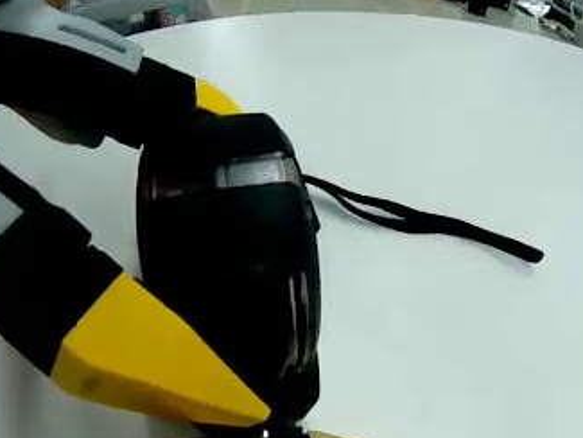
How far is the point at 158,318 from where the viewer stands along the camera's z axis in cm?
6.7

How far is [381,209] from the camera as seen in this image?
0.623 ft

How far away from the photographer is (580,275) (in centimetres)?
16.8

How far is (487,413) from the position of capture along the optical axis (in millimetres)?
120

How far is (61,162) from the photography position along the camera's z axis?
219 millimetres

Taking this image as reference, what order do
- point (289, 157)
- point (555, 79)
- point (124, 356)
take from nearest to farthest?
1. point (124, 356)
2. point (289, 157)
3. point (555, 79)

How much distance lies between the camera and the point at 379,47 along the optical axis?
0.36 m

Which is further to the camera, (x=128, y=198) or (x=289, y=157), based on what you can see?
(x=128, y=198)

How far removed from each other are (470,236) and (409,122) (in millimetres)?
108

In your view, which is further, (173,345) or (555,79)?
(555,79)

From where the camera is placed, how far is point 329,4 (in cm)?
295.0

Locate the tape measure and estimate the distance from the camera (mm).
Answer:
(228, 245), 79 mm

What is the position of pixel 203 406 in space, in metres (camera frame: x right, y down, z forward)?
(-0.017, 0.037, 0.067)

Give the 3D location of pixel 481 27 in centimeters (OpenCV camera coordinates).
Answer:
(30.0, -30.6, 49.0)

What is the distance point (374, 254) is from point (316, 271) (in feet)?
0.30

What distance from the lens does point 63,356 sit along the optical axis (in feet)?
0.18

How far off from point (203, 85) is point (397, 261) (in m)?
0.11

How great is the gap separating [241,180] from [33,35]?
0.09 m
